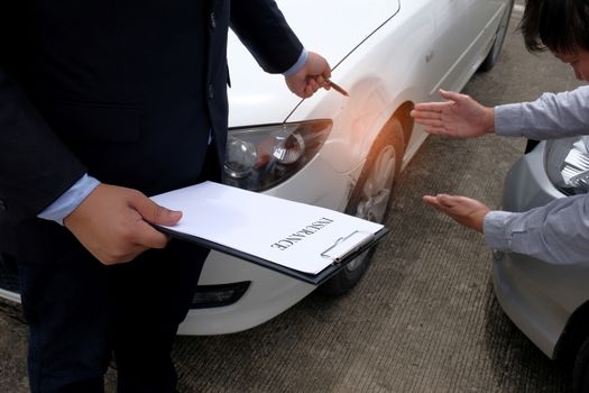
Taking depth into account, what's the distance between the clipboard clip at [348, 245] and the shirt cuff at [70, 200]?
38 cm
